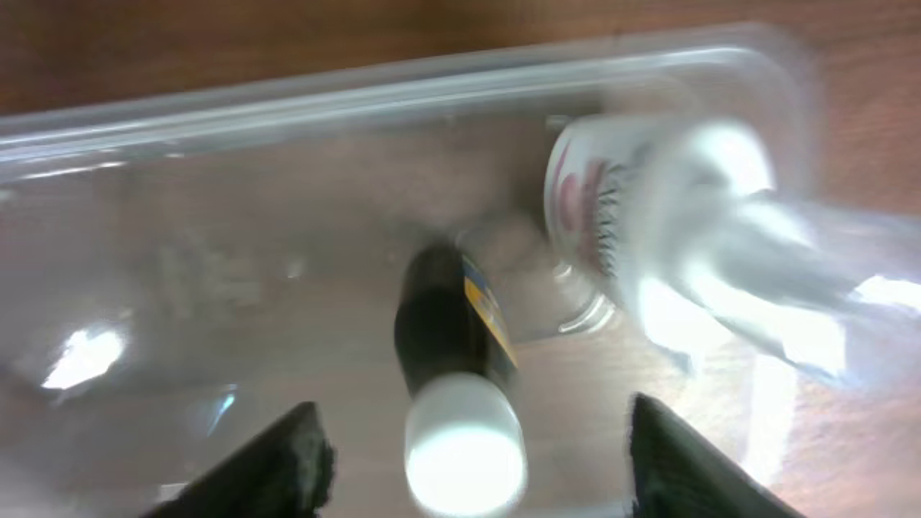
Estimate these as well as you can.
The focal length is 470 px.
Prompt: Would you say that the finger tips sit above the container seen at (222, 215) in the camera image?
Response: No.

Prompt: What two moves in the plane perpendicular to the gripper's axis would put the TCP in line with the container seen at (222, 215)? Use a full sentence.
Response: To aim the arm at the container seen at (222, 215), jog it 106 millimeters left and 1 millimeter up.

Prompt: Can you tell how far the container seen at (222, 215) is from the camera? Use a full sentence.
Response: The estimated depth of the container seen at (222, 215) from the camera is 209 millimeters.

